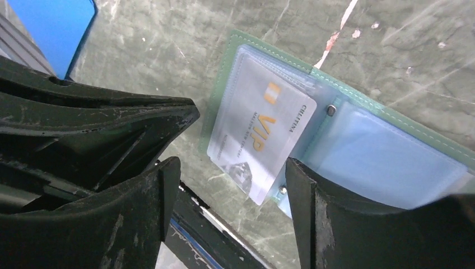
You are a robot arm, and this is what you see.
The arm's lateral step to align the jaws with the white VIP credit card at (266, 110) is 21 mm to the right.
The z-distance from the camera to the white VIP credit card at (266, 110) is 153 mm.
